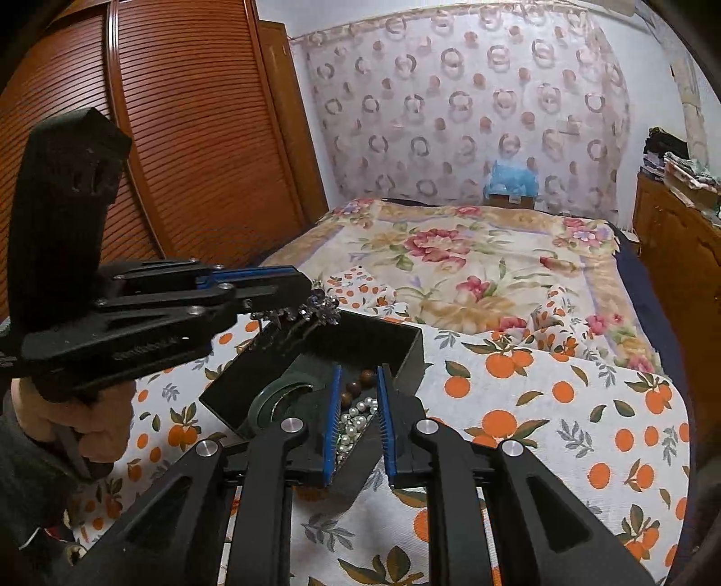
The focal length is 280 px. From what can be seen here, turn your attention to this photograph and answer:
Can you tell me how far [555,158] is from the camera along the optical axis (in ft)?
4.227

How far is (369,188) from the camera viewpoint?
2113mm

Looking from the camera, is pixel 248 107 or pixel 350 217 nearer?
pixel 248 107

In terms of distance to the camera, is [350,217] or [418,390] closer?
[418,390]

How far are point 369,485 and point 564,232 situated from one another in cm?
120.0

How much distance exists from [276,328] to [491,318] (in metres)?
0.551

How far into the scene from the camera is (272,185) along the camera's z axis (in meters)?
1.148

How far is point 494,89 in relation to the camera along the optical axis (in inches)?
47.93

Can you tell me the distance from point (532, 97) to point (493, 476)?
2017mm

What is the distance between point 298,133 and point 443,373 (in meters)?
2.098

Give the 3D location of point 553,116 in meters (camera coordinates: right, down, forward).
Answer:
(1.231, -1.187, 1.126)

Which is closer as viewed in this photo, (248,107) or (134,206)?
(134,206)

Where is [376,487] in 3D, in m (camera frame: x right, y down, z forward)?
(0.012, 0.126, 0.161)

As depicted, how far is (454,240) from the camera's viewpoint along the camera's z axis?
1.007m

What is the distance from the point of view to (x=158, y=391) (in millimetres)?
273

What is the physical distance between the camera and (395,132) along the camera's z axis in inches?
67.77

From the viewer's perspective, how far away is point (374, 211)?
1317 millimetres

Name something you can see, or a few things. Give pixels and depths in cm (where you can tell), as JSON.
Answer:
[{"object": "silver hair comb", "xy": [299, 315]}, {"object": "pearls", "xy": [351, 427], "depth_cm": 17.9}, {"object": "black box", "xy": [405, 347]}]
